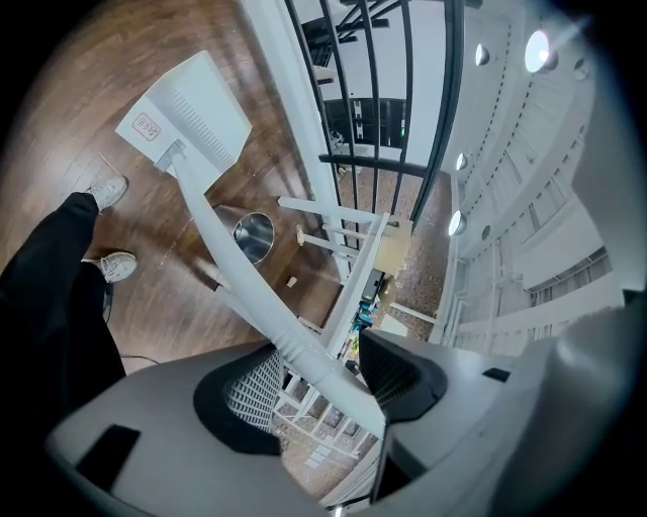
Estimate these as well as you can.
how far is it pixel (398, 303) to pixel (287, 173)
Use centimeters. 337.1 cm
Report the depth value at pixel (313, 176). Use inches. About 52.6 in.
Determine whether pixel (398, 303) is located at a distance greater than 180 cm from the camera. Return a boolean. true
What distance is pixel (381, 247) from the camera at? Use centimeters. It's roughly 78.7 cm from the lens.
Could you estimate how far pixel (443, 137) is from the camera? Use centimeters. Approximately 58.5 cm.
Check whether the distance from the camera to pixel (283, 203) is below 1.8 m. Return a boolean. true
